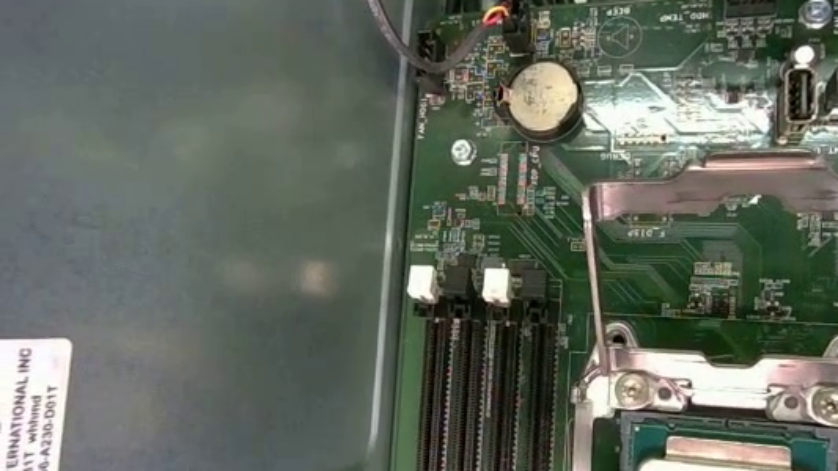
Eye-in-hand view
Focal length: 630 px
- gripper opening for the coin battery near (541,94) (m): 0.023
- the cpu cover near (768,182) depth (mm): 142
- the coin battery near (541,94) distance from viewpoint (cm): 16.7
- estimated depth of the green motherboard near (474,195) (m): 0.175
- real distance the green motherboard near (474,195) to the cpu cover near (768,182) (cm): 7.6
